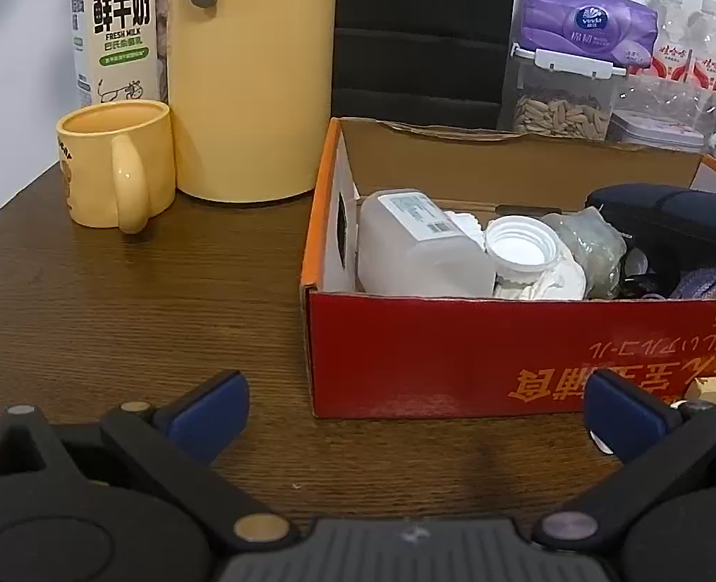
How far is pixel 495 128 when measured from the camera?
50.8cm

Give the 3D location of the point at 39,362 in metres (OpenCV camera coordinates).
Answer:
(-0.178, 0.043, 0.253)

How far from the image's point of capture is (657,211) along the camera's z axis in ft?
0.858

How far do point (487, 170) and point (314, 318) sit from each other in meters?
0.258

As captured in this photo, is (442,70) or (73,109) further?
(73,109)

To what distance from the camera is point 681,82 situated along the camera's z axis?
0.522 meters

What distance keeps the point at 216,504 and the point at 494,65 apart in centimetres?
50.1

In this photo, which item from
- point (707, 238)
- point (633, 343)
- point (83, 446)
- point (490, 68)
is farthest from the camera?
point (490, 68)

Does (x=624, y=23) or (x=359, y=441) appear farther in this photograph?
(x=624, y=23)

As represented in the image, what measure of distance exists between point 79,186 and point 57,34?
39.1 centimetres

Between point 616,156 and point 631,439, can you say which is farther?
point 616,156

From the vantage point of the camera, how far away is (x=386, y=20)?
0.465 m

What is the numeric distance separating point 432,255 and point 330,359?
6.7cm

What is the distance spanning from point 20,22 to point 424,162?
0.618 meters

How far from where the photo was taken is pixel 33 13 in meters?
0.550

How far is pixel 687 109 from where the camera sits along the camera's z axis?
1.778 ft

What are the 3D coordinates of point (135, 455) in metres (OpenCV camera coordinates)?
(-0.037, 0.028, 0.079)

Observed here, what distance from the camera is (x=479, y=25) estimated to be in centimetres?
45.4

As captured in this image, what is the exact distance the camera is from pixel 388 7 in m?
0.458

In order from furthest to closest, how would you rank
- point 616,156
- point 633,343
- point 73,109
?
point 73,109, point 616,156, point 633,343

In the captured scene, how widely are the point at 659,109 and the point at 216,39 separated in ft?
1.705

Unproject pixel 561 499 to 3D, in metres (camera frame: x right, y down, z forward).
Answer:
(0.083, 0.089, 0.198)

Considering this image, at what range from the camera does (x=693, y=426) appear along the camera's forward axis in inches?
3.11
